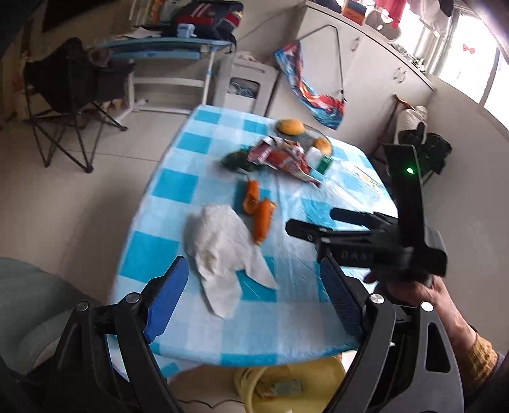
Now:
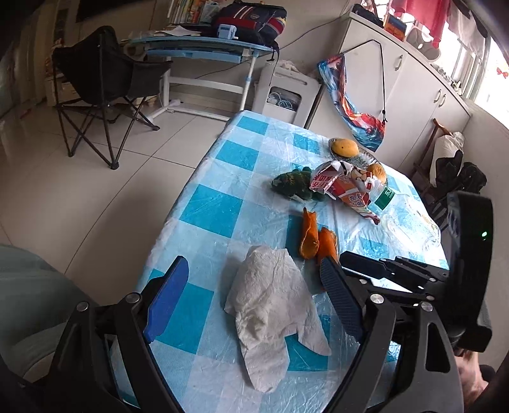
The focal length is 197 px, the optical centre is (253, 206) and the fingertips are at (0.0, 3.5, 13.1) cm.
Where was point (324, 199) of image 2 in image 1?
[265, 169]
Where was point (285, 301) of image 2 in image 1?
[232, 242]
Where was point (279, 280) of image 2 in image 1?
[224, 226]
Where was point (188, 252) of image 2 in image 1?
[160, 216]
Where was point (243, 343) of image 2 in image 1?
[202, 276]
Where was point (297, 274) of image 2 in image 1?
[240, 223]
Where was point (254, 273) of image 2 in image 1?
[204, 222]
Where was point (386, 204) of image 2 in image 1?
[326, 170]
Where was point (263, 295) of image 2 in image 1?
[212, 237]
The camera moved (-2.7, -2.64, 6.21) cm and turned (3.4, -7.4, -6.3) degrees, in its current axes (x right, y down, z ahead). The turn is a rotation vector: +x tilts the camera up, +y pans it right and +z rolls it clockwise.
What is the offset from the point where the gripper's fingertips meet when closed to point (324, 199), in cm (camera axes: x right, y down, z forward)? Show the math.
In image 1: (265, 169)
Lens distortion: too large to triangulate
Estimated depth ≈ 24.6 cm
Right of the camera ≈ 9.3 cm
Down from the camera ≈ -1.0 cm
From the fingertips = (right, down, depth) − fingertips = (9.3, -1.0, 24.6) − (0.0, 3.5, 13.1) = (9.3, -4.5, 11.5) cm
Would closing now pinch that exact spot? no
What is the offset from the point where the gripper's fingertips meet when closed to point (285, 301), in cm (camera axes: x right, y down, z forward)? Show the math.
In image 1: (232, 242)
Lens distortion: too large to triangulate
Estimated depth ≈ 14.5 cm
Right of the camera ≈ 2.6 cm
Down from the camera ≈ 7.7 cm
From the fingertips = (right, down, depth) − fingertips = (2.6, 7.7, 14.5) − (0.0, 3.5, 13.1) = (2.6, 4.2, 1.4) cm
Would closing now pinch that exact spot? no
